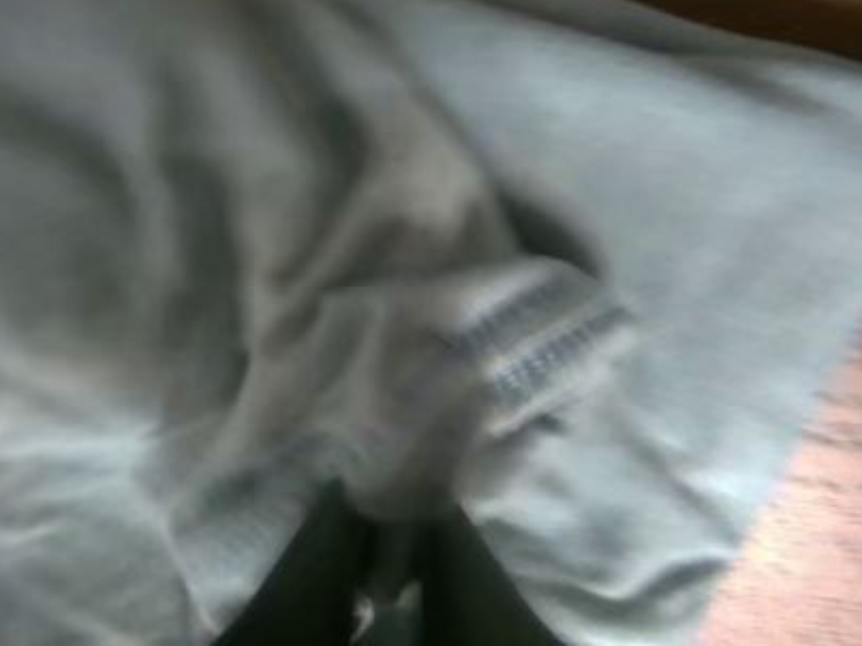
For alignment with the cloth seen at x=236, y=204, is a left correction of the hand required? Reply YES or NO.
YES

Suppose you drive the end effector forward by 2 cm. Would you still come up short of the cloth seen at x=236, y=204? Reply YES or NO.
YES

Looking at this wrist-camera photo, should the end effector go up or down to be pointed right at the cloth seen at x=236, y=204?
That's a move up.

